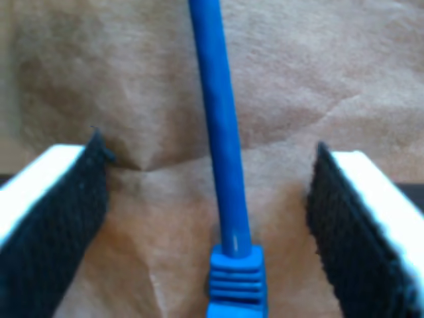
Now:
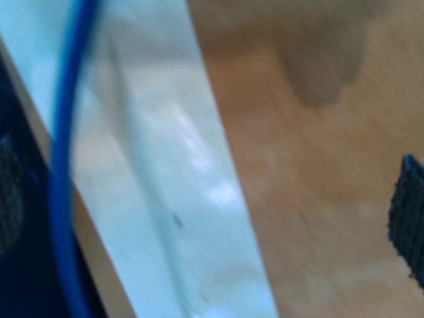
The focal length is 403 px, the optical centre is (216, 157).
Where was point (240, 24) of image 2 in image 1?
out of view
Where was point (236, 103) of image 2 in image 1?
out of view
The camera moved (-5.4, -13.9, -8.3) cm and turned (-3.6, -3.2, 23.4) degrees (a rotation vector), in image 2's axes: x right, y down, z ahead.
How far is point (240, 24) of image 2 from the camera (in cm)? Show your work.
Same point in image 1: out of view, so can't triangulate
Estimated depth ≈ 17.5 cm
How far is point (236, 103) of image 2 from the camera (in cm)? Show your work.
Same point in image 1: out of view, so can't triangulate
Estimated depth ≈ 18.8 cm
